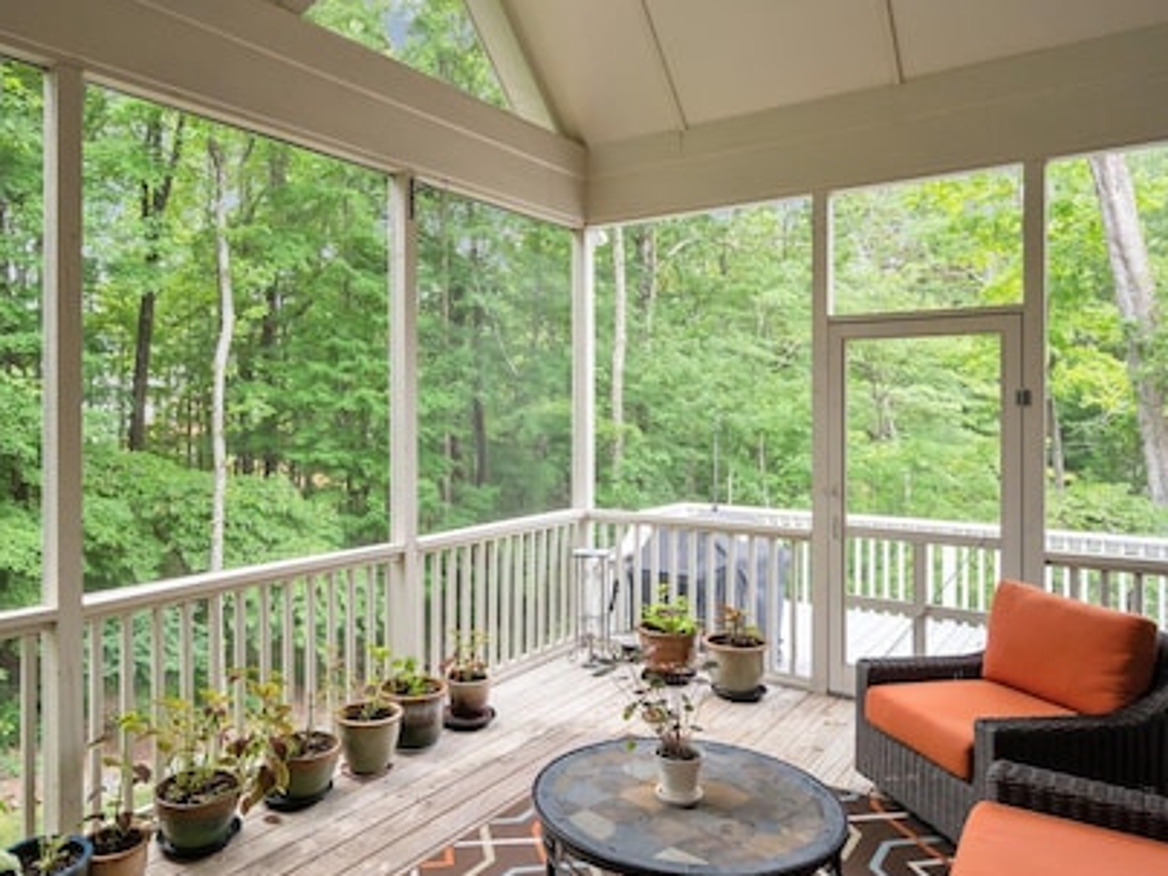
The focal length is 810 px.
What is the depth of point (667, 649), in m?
4.68
